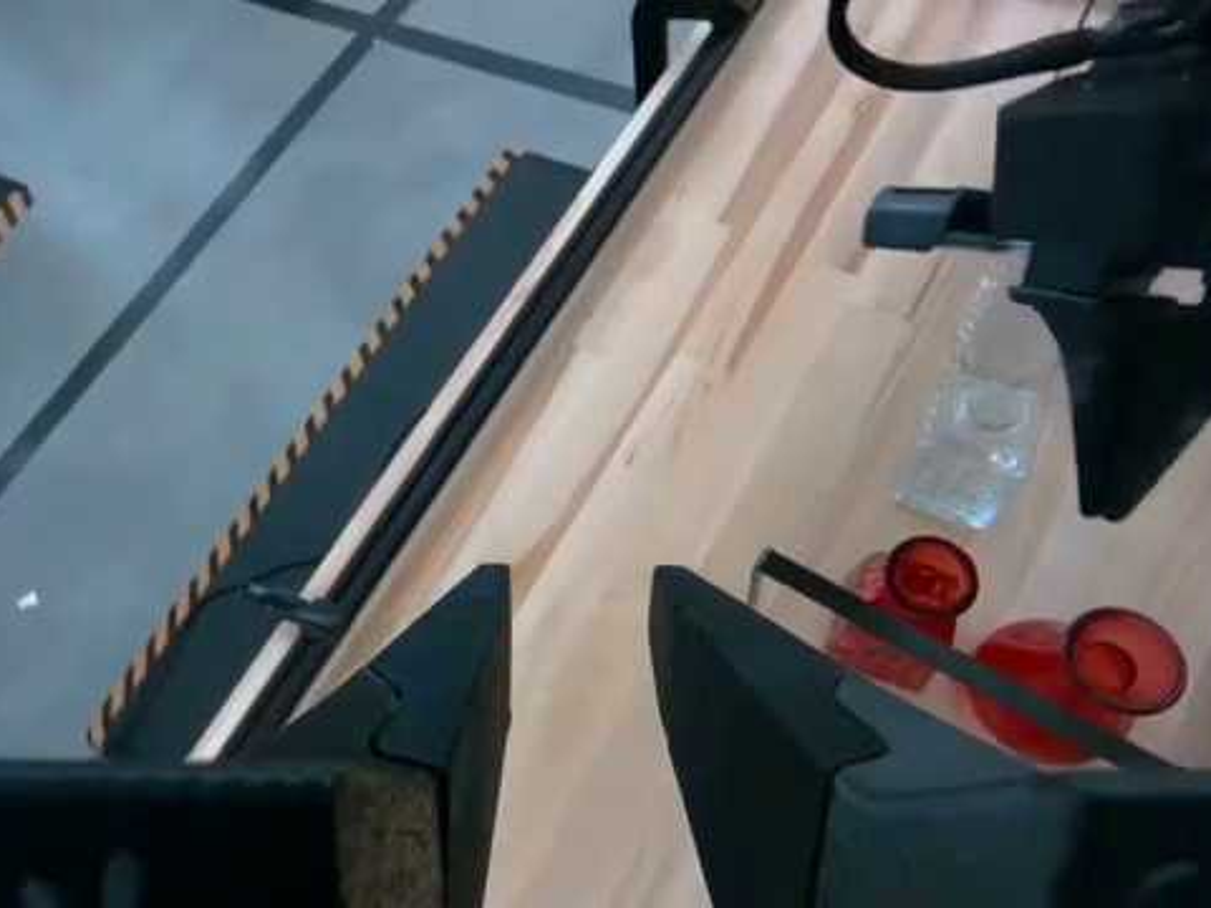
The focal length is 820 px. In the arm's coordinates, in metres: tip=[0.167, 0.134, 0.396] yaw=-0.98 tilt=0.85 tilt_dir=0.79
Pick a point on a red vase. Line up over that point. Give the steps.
Red vase: at (1098, 664)
Where the gripper would land: (697, 819)
Gap right in the picture ≈ 0.168 m
Gap up in the picture ≈ 0.045 m
Picture right, in the arm's axes = (cos(yaw), sin(yaw)) = (cos(-0.98), sin(-0.98)) = (0.557, -0.830)
Picture up, in the arm's axes = (-sin(yaw), cos(yaw)) = (0.830, 0.557)
Move = gap right × picture right + gap up × picture up = 0.168 × (0.557, -0.830) + 0.045 × (0.830, 0.557) = (0.131, -0.114) m
New position = tip + move = (0.167, 0.134) + (0.131, -0.114) = (0.298, 0.020) m
Length of the move = √(0.131² + (-0.114)²) = 0.174 m
Lined up already (within 0.02 m)? 0.174 ≥ 0.02, so no
